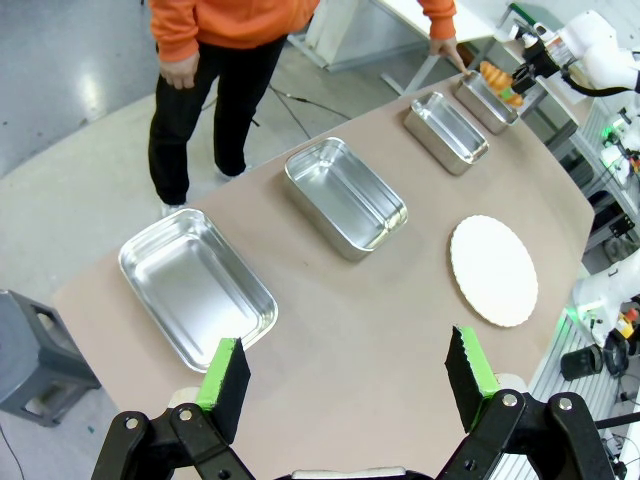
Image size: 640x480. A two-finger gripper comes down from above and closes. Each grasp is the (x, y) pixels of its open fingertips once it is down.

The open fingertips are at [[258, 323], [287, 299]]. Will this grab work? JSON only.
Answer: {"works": false, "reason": "slips"}

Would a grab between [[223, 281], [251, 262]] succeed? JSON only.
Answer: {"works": true}

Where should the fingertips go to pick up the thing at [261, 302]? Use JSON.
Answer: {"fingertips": [[207, 263], [237, 243]]}

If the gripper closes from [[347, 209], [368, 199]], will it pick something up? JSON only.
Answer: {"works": false, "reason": "misses"}

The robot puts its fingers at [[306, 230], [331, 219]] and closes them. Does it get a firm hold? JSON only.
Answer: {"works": true}

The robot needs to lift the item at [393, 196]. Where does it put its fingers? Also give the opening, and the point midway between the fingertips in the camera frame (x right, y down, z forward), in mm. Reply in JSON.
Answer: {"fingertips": [[288, 153], [310, 175]], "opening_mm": 52, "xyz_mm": [-33, -129, 570]}

